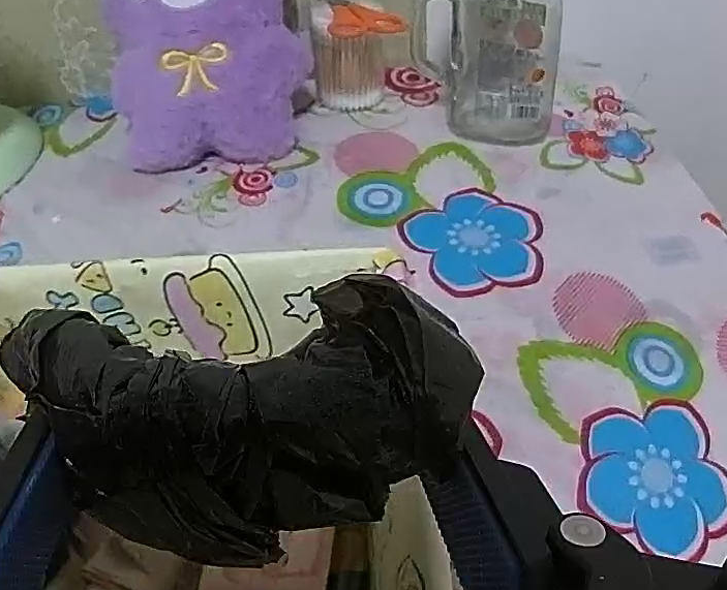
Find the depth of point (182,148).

41.1 cm

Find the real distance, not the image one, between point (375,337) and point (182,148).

35.4 cm

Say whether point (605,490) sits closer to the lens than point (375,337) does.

No

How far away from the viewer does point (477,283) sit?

34.2 cm

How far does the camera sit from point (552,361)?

30.4 cm

